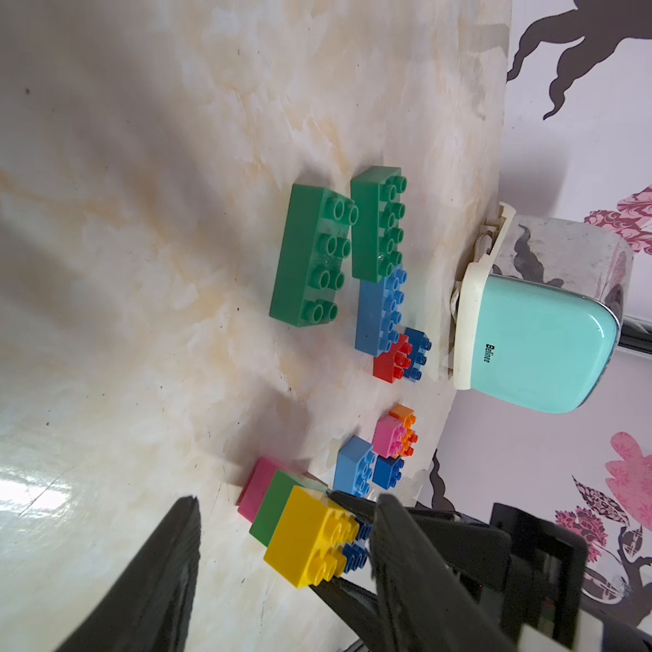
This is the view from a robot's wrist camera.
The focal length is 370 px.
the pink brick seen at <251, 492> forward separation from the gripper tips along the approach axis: 79 mm
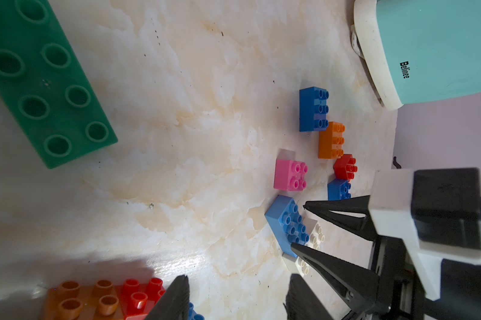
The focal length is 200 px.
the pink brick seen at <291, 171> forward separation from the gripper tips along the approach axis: 131 mm
